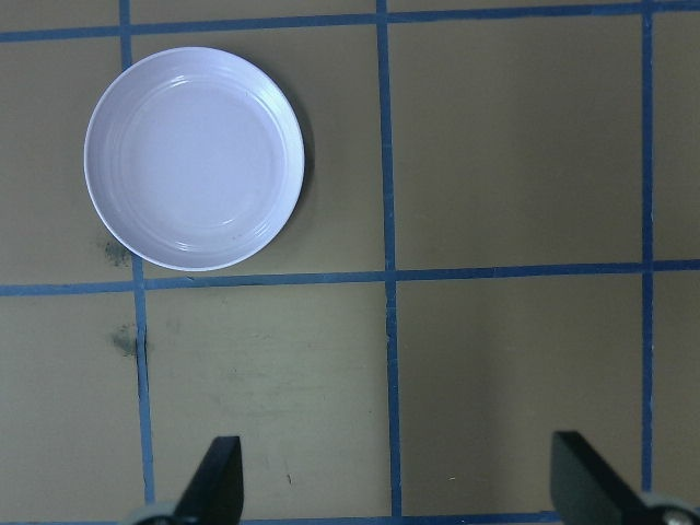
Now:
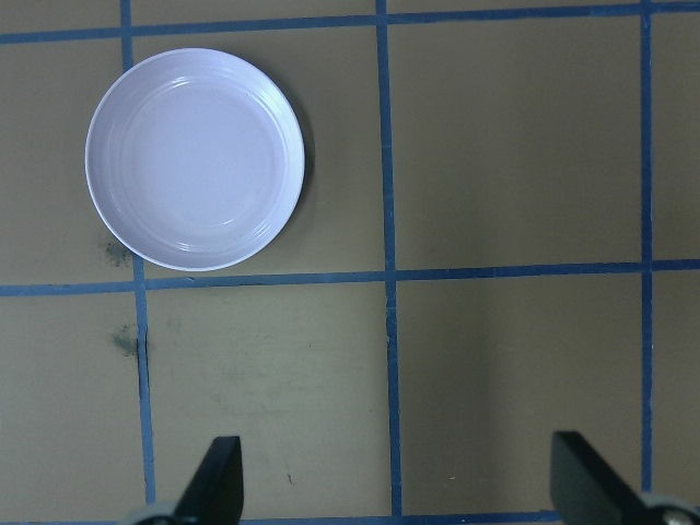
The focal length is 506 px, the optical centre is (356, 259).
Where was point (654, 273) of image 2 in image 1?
[655, 274]
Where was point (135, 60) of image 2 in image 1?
[134, 59]
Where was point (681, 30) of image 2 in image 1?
[683, 29]
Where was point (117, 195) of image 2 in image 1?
[116, 194]
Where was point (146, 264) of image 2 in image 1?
[145, 264]
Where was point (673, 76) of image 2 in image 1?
[674, 75]
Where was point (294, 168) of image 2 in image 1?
[294, 168]
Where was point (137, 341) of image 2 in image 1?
[136, 341]
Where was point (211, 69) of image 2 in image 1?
[210, 68]
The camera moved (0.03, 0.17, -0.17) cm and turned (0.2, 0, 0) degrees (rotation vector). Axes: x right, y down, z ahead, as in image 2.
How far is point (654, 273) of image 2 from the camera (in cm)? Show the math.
Same point in image 1: (655, 274)
Lens distortion: small
Corrected for the turn = (655, 274) rotated by (-0.2, 0, 0) degrees = (655, 276)
Disparity in y = 276 - 273 = 3 px, too small to triangulate
Depth ~ 47.5 cm
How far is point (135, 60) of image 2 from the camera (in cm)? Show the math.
Same point in image 1: (134, 59)
Lens distortion: small
Corrected for the turn = (134, 59) rotated by (-0.2, 0, 0) degrees = (134, 61)
Disparity in x = 134 - 135 = -1 px, too small to triangulate
Depth ~ 47.7 cm
